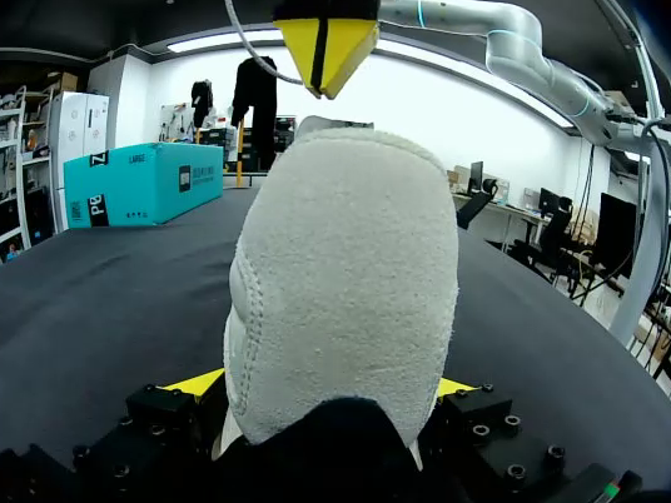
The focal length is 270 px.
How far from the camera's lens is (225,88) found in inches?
107.44

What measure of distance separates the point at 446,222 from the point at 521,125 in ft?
15.22

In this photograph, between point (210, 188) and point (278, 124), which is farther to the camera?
point (278, 124)

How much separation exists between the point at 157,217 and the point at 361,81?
10.725 ft

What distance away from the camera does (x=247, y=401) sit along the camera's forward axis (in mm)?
58

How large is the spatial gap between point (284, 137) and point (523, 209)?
357.6 cm

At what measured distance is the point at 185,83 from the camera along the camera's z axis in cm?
262.7

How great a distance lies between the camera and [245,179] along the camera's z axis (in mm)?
3066

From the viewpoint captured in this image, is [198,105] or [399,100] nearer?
[198,105]

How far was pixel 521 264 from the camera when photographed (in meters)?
0.42

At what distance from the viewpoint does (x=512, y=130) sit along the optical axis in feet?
10.12

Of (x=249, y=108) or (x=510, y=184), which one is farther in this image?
(x=510, y=184)

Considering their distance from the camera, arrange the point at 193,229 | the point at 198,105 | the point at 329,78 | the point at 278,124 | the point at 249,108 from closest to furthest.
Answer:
1. the point at 329,78
2. the point at 193,229
3. the point at 249,108
4. the point at 198,105
5. the point at 278,124

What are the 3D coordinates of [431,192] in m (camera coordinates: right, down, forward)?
(0.024, -0.015, 0.061)

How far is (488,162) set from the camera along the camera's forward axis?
3.23 meters

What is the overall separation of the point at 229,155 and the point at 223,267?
2815 millimetres

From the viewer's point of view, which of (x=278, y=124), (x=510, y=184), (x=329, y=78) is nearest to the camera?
(x=329, y=78)

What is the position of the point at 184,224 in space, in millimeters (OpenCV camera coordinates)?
(-270, -54, 421)

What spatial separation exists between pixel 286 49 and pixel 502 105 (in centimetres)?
315.5

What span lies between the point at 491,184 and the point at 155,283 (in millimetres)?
2659

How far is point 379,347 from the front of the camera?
0.06 m

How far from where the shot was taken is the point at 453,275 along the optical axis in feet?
0.21

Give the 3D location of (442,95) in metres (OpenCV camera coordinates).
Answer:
(1.458, -2.127, 2.918)
